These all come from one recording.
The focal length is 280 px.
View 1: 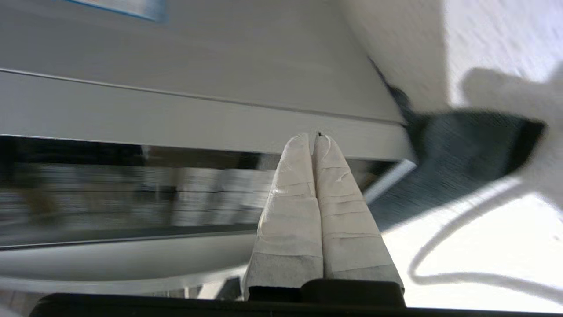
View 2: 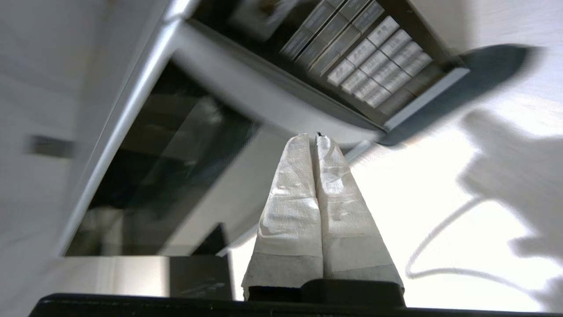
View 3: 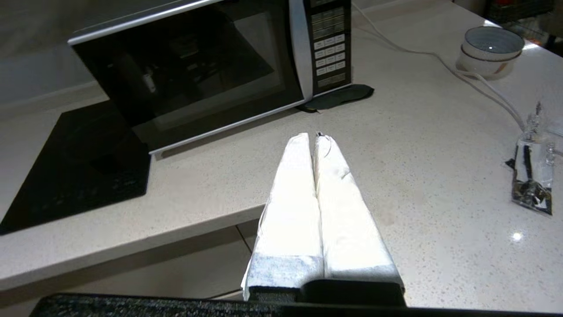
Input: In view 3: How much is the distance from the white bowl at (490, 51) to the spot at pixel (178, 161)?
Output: Roughly 70.4 centimetres
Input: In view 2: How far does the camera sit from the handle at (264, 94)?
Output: Roughly 22.3 centimetres
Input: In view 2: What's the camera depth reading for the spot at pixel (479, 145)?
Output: Roughly 28.1 centimetres
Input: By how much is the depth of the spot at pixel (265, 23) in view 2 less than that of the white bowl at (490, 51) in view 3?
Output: 38.2 centimetres
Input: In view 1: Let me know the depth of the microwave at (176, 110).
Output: Roughly 12.2 centimetres
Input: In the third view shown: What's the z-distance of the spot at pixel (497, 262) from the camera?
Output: Roughly 38.4 centimetres
